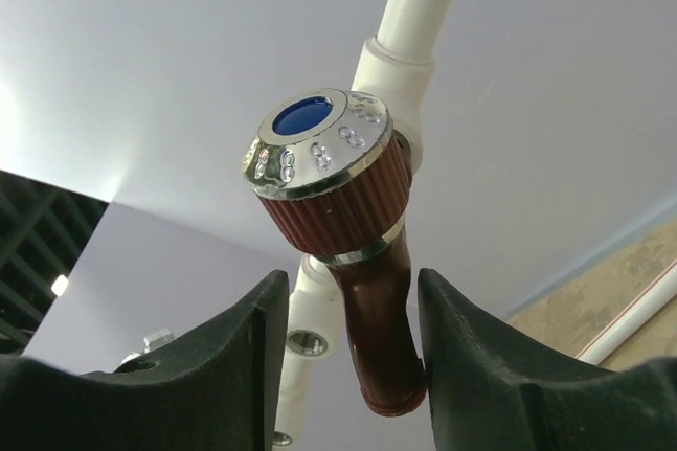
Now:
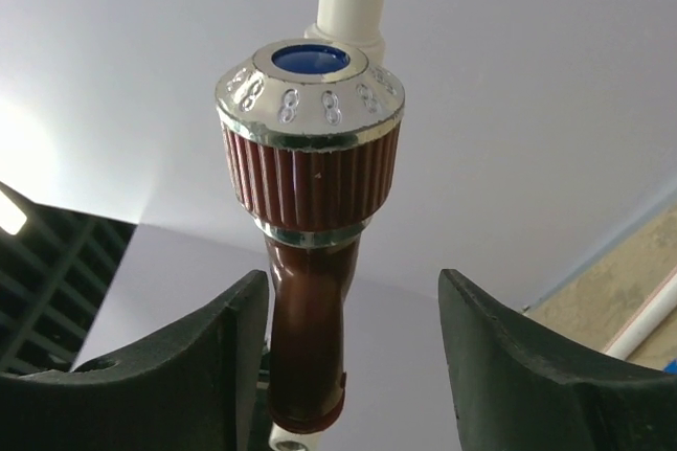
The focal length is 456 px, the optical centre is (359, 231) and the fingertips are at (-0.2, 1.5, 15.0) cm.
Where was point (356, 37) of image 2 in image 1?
[414, 55]
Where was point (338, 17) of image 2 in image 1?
[402, 33]
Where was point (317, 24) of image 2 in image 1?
[377, 38]
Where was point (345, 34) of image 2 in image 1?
[406, 50]
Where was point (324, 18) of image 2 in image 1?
[387, 32]
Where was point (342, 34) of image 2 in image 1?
[403, 50]
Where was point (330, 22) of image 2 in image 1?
[392, 37]
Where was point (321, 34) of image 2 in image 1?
[381, 48]
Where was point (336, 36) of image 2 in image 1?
[396, 52]
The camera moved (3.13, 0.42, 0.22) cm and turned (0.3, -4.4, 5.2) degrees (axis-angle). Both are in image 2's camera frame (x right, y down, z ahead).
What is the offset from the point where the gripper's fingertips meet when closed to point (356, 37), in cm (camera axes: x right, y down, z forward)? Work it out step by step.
Match in image 1: (414, 55)
Lens distortion: small
Without the rotation = (414, 55) rotated by (-0.3, 4.4, -5.2) degrees = (433, 50)
Parallax in x = 433 - 356 = 77 px
Pixels from centre = 433 - 359 = 74 px
Depth = (focal length × move right - pixels from centre × move ahead) / parallax = (456 × 3.13 - 74 × 0.22) / 77 = (1427.28 - 16.28) / 77 = 1411 / 77 = 18.3 cm
Right of the camera = (x - centre x) × depth / focal length = (356 - 359) × 18.3 / 456 = -0.1 cm
Down from the camera = (y - centre y) × depth / focal length = (37 - 231) × 18.3 / 456 = -7.8 cm
Offset = (right, down, depth) - fingertips = (-0.1, -7.8, 18.3) - (-0.2, 1.5, 15.0) = (0.1, -9.3, 3.3) cm
Between the fingers? no
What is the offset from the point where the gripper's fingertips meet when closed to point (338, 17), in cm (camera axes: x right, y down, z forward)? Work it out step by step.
Match in image 1: (402, 33)
Lens distortion: small
Without the rotation = (402, 33) rotated by (-0.3, 4.4, -5.2) degrees = (419, 29)
Parallax in x = 419 - 338 = 81 px
Pixels from centre = 419 - 359 = 60 px
Depth = (focal length × move right - pixels from centre × move ahead) / parallax = (456 × 3.13 - 60 × 0.22) / 81 = (1427.28 - 13.2) / 81 = 1414.08 / 81 = 17.5 cm
Right of the camera = (x - centre x) × depth / focal length = (338 - 359) × 17.5 / 456 = -0.8 cm
Down from the camera = (y - centre y) × depth / focal length = (17 - 231) × 17.5 / 456 = -8.2 cm
Offset = (right, down, depth) - fingertips = (-0.8, -8.2, 17.5) - (-0.2, 1.5, 15.0) = (-0.6, -9.7, 2.5) cm
Between the fingers? no
